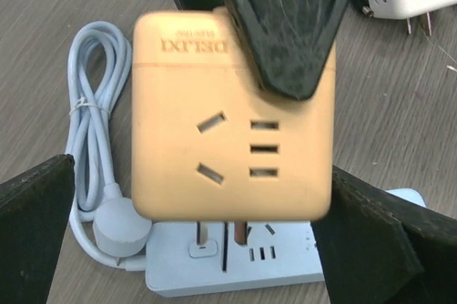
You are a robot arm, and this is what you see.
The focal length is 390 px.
<question>Using the usual image convention with the origin at the top-left corner, which has a greater row index: the socket strip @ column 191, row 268 or the tan cube plug?</question>
<answer>The socket strip</answer>
<question>In a camera frame with z pointing forward, is the z-offset from the socket strip to the tan cube plug positive or negative?</question>
<answer>Negative</answer>
<question>Scrolling through this picture from its lower end, which of the tan cube plug or the socket strip do you come across first?</question>
<answer>The socket strip</answer>
